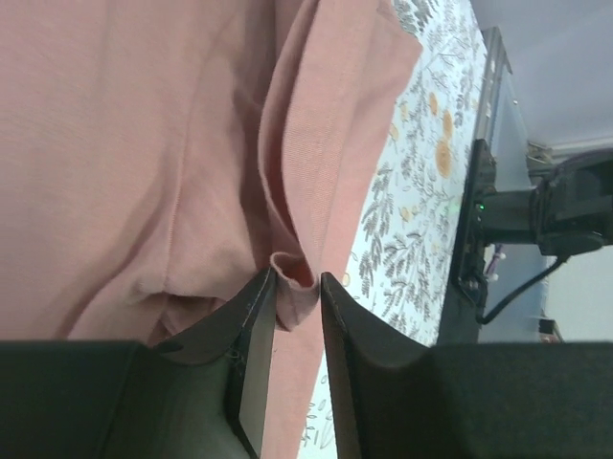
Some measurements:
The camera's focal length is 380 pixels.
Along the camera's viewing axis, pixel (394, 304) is 11.9 inches out.
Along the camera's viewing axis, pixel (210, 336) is 3.2 inches out.
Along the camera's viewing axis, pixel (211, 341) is 3.1 inches out.
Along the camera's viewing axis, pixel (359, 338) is 3.2 inches out.
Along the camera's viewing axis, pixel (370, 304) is 10.9 inches out.
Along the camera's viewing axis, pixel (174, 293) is 5.0 inches out.
